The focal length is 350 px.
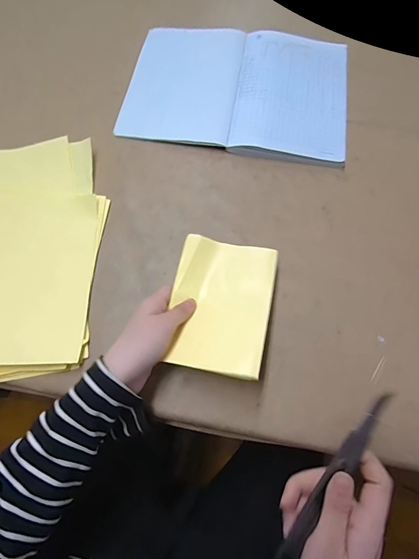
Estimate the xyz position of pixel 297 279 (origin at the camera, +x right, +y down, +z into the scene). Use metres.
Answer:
(0.109, 0.000, 0.436)

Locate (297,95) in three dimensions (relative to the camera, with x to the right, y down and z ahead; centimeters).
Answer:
(13.6, -28.4, 53.9)

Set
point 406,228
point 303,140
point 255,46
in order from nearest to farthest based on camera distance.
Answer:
point 406,228, point 303,140, point 255,46

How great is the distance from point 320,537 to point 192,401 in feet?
0.544

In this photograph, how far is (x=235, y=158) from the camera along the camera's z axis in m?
0.504

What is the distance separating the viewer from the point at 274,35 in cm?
58.2

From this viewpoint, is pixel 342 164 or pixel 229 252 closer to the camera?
pixel 229 252

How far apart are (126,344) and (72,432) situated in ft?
0.288

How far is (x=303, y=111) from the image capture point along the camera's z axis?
52.7cm

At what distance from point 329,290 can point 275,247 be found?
0.088 m

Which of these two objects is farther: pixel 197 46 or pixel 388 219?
pixel 197 46

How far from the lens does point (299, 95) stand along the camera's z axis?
539 millimetres

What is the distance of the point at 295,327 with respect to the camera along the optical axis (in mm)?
411

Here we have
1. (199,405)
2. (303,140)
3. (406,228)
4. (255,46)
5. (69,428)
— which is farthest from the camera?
(255,46)

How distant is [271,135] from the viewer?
513mm

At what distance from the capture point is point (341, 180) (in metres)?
0.492

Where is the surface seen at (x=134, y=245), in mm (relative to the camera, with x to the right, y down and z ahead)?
(-97, -44, 454)

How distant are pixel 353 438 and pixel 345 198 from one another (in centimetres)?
32.0

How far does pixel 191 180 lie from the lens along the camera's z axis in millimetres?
490

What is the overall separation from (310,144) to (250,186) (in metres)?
0.112

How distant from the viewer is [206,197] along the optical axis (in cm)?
47.9

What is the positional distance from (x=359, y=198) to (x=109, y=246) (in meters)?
0.344

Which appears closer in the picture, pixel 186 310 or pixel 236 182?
pixel 186 310
